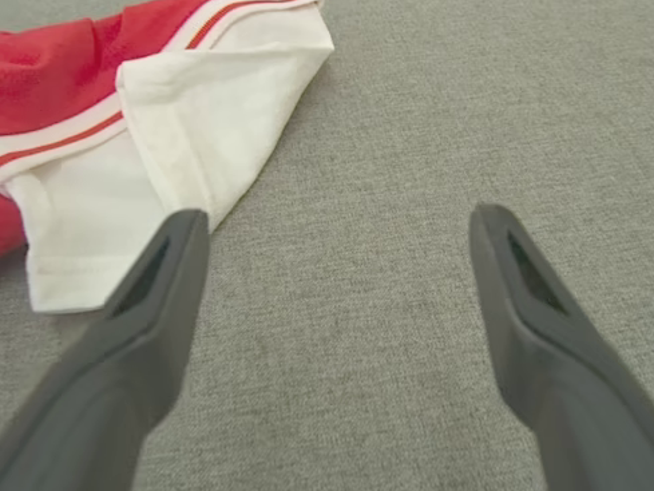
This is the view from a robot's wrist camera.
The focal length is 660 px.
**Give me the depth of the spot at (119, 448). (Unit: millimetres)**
78 mm from the camera.

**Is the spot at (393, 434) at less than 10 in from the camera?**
yep

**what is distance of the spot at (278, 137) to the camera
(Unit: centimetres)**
About 25.7 cm from the camera.

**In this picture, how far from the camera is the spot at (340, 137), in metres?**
Somewhere near 0.267 m.

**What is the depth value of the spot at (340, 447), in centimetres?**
18.4 cm.

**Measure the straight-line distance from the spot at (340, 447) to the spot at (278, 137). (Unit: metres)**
Around 0.125 m.

